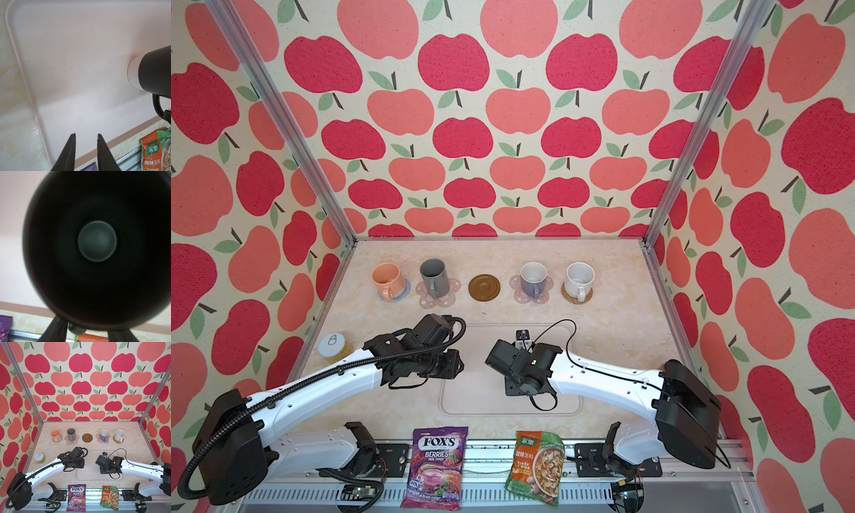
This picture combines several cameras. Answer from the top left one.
[request] Where along the depth axis is the point at (50,70), counting from the camera (cm)? No need to be exact.
[reply] The camera is 15 centimetres from the point at (50,70).
[request] I need to know: is the point at (153,40) nearer the camera than the point at (80,49) is? Reply YES or NO.
[reply] NO
[request] How far from the camera would you say the point at (26,126) is (cm)? No need to be exact.
[reply] 15 centimetres, roughly.
[request] Is the point at (8,8) nearer to the camera than the point at (42,153), or the other way round?
[reply] Looks like the point at (8,8).
[request] Measure the pale tray @ (84,59) to the point at (153,40), straight line. I need it in cm. No need to be exact.
[reply] Just about 18 centimetres.
[request] how far is it the point at (26,126) to the point at (8,8)
I need it in cm. No need to be exact.
[reply] Around 16 centimetres.
[request] Let me know the depth of the pale tray @ (84,59). I need it in cm. No need to be exact.
[reply] It's 17 centimetres away.
